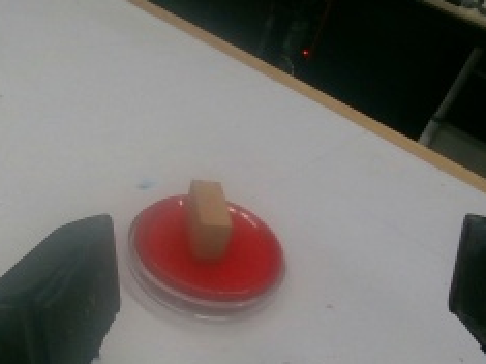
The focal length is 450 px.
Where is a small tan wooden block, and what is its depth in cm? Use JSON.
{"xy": [209, 218], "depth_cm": 20.4}
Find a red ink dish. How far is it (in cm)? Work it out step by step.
Pixel: (216, 288)
Edges: (131, 248), (285, 268)
Apparent span = sqrt((285 - 131)**2 + (268 - 248)**2) = 155 px
Real span ~ 7.6 cm
Depth = focal length * real span / apparent span = 450 * 7.6 / 155 = 22.1 cm
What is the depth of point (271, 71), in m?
0.591
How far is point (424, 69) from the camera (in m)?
1.608
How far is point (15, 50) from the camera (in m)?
0.368
